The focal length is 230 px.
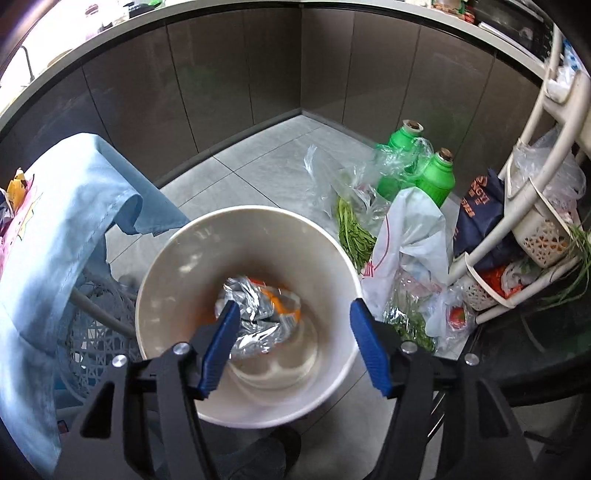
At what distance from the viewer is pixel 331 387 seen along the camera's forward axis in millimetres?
132

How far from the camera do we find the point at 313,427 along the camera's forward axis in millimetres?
465

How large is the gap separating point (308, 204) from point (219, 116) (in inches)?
23.90

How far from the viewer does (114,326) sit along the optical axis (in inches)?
9.44

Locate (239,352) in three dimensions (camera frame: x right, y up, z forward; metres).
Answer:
(-0.060, -0.112, 0.216)

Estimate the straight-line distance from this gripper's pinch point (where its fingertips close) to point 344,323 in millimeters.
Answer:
93

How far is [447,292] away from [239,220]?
61.1 cm

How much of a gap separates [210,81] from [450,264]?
1127mm

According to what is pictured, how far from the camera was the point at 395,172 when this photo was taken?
550 millimetres

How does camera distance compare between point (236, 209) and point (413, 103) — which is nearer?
point (236, 209)

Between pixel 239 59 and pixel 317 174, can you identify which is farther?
pixel 239 59

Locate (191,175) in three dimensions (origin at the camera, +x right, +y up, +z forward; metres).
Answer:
(-0.490, 0.327, 0.946)

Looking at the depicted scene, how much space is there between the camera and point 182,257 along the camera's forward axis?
0.21 metres

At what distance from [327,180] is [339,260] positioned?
575mm

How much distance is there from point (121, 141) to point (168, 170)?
0.29 m

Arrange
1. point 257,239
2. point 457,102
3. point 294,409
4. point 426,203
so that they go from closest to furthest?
1. point 294,409
2. point 257,239
3. point 426,203
4. point 457,102

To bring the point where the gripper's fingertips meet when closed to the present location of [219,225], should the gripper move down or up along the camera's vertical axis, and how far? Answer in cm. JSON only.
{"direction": "up", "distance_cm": 5.7}

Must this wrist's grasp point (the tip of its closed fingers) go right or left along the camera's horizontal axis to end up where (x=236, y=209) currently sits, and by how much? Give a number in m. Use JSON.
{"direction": "left", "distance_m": 0.059}

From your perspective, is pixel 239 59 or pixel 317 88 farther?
pixel 317 88

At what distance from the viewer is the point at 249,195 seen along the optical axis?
87.2 centimetres

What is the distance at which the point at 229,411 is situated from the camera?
14.4 cm

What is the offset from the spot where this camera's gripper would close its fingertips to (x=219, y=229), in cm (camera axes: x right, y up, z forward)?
(-8.0, 5.4, 9.5)

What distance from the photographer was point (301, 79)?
1.04 metres

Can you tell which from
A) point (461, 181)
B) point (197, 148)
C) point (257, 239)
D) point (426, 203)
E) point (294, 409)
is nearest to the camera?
point (294, 409)

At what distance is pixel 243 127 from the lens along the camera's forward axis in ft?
3.41

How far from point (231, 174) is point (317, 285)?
2.736ft

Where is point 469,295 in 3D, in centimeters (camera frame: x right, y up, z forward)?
(50.0, -14.4, 50.5)
